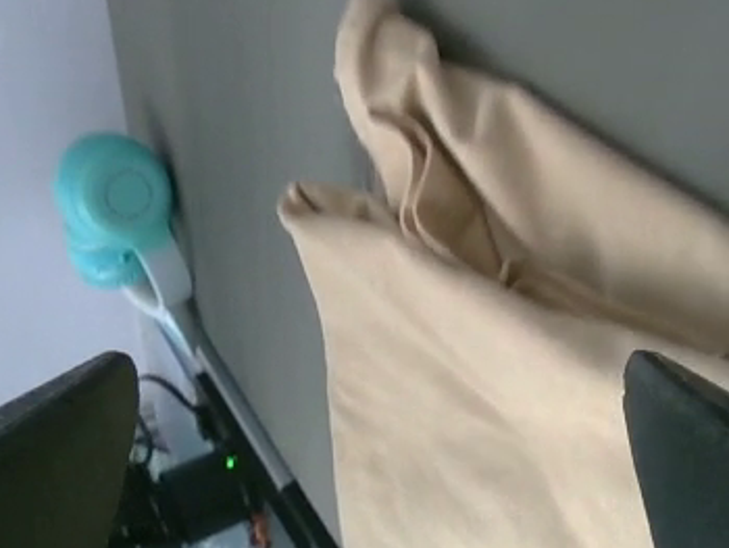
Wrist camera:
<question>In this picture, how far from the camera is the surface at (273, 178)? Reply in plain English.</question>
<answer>Along the camera's viewing axis, the surface at (273, 178) is 0.42 m out.</answer>
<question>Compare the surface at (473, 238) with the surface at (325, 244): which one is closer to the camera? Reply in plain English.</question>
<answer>Between the surface at (473, 238) and the surface at (325, 244), the one closer to the camera is the surface at (473, 238).</answer>
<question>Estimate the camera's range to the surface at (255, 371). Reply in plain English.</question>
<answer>From the lens, the surface at (255, 371) is about 0.57 m away.</answer>
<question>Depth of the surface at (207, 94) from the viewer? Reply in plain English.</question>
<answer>The estimated depth of the surface at (207, 94) from the camera is 0.48 m.</answer>
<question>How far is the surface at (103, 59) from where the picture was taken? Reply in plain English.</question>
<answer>The depth at the surface at (103, 59) is 0.73 m.</answer>
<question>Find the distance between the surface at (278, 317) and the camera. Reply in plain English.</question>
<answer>Along the camera's viewing axis, the surface at (278, 317) is 0.49 m out.</answer>
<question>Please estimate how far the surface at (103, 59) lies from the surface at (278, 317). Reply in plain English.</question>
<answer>Measured in 3D, the distance from the surface at (103, 59) to the surface at (278, 317) is 0.37 m.</answer>
